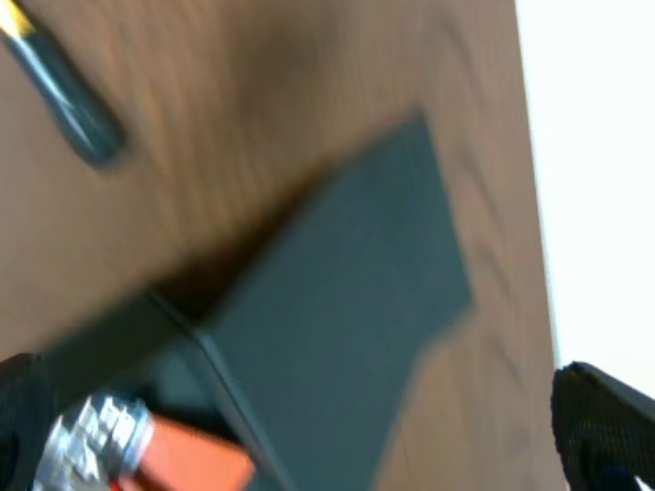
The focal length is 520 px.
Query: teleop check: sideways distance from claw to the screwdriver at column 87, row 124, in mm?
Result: left by 104 millimetres
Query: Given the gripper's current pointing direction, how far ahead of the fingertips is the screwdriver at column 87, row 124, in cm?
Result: 16.8 centimetres
